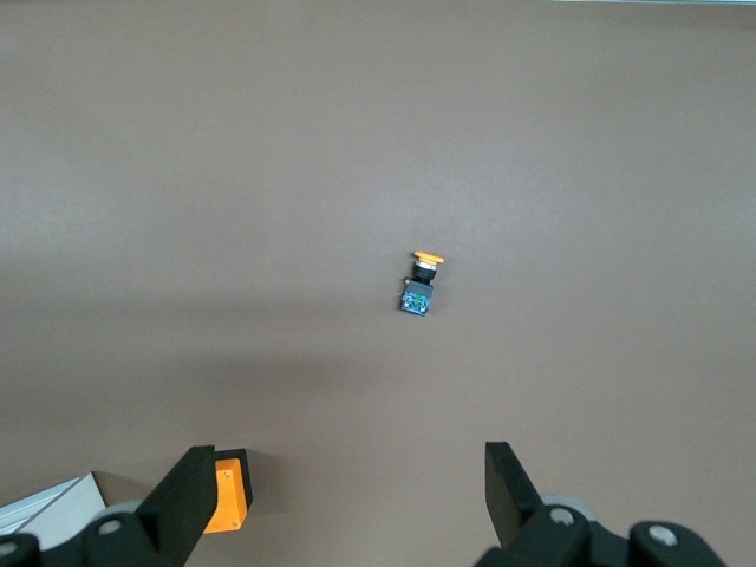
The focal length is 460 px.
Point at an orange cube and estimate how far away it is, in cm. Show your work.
Position in the image: (226, 493)
Edge pixels: (224, 531), (236, 457)
Apparent size = sqrt((236 - 224)^2 + (531 - 457)^2) = 75 px
Actual size ≈ 8.7 cm
Depth = focal length * actual size / apparent size = 460 * 8.7 / 75 = 53.4 cm
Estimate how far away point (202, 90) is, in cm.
57.7
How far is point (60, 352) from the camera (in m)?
0.600
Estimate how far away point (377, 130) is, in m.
0.584
